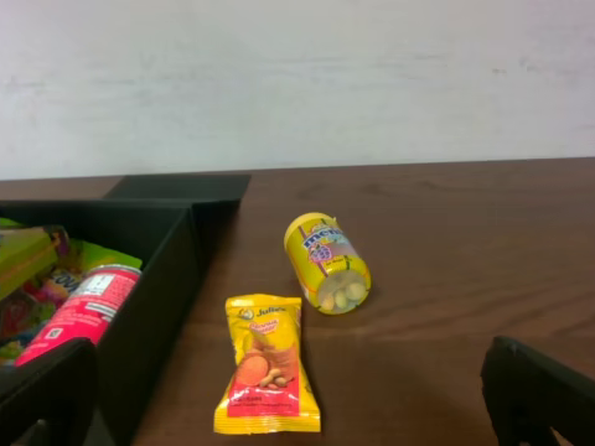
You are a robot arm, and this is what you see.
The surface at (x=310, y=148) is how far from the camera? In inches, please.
23.7 inches
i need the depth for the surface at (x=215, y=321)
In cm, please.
34.3 centimetres
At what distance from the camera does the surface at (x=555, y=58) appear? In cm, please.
53.4 centimetres
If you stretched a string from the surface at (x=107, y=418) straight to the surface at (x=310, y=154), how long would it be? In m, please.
0.457 metres
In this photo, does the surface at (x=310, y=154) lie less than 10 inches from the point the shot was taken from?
no
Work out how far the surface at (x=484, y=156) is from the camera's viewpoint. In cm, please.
60.6 centimetres
